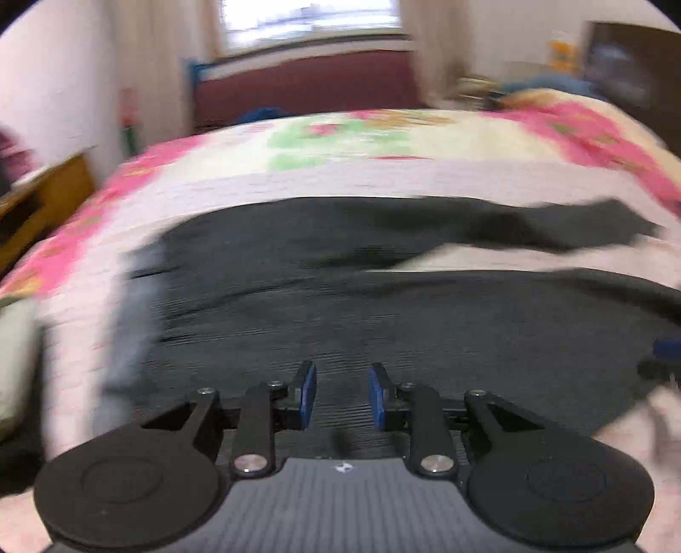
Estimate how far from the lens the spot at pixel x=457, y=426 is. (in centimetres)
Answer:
Around 8.7 cm.
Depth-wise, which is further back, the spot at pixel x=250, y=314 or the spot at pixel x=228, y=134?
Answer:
The spot at pixel x=228, y=134.
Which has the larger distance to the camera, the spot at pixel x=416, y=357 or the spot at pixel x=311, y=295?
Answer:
The spot at pixel x=311, y=295.
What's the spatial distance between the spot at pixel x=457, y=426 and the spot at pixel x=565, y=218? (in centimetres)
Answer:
Around 44.9 cm.
